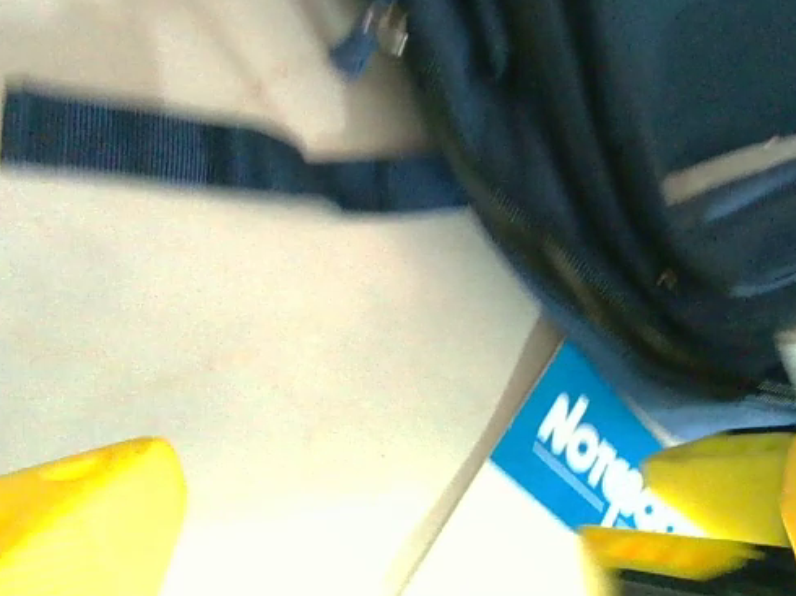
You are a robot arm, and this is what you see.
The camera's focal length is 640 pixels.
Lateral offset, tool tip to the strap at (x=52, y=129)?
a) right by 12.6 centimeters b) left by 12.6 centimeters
b
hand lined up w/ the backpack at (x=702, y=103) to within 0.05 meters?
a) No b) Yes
a
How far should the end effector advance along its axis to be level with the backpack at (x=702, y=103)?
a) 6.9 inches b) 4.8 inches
a
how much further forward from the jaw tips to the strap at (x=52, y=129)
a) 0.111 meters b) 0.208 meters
a
